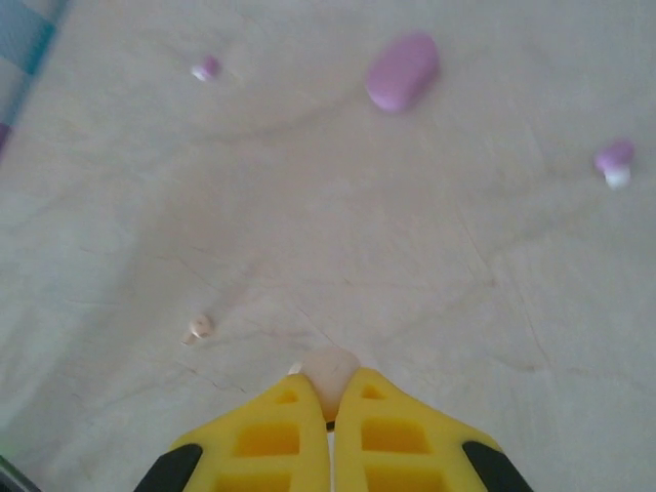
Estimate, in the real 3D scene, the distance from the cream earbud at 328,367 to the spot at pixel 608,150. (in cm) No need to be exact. 24 cm
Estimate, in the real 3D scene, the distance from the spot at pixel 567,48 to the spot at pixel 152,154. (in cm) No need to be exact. 38 cm
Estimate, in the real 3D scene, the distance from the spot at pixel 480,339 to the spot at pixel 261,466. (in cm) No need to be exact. 22 cm
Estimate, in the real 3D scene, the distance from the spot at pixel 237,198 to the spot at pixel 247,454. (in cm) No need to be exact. 30 cm
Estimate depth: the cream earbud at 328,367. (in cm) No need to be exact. 9 cm
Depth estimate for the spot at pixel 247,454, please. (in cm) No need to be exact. 7 cm
